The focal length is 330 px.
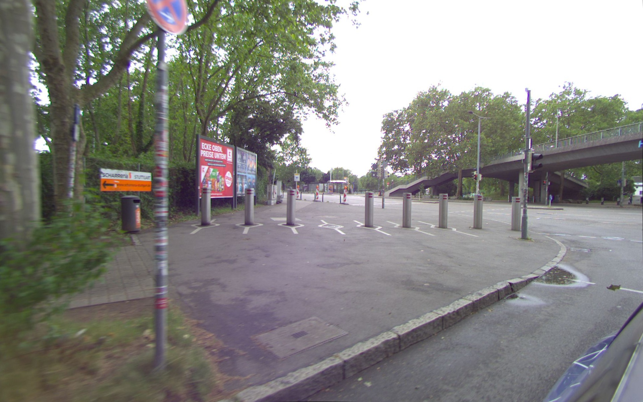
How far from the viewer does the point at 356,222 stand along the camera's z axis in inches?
521

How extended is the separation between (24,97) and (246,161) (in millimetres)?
18261

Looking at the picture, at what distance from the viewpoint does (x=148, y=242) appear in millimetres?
8060

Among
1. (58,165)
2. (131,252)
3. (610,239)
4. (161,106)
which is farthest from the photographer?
(610,239)

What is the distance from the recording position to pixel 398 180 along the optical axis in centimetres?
5827

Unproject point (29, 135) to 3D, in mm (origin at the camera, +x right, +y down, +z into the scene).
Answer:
(-2154, -442, 2492)

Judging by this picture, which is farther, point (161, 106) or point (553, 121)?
point (553, 121)

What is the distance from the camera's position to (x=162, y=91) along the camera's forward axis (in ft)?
7.65

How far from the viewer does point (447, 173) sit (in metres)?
52.7

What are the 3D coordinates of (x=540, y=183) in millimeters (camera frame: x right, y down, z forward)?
(34993, -2105, 52086)

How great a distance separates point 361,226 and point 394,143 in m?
54.3

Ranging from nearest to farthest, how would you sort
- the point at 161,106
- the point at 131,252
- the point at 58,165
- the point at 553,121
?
the point at 161,106 → the point at 131,252 → the point at 58,165 → the point at 553,121

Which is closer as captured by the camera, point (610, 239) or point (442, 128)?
point (610, 239)

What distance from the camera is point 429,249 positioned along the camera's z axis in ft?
26.1

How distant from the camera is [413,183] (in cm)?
5575

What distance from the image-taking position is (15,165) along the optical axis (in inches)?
94.8

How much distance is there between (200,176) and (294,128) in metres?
13.5

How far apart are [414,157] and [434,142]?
6116 millimetres

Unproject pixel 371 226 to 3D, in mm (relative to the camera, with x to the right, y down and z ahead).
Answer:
(1993, 1037, 12208)

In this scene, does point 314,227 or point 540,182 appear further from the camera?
point 540,182

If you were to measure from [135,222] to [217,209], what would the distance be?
5634 millimetres

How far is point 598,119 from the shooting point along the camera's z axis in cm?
4285

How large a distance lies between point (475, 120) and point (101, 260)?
48.1 m
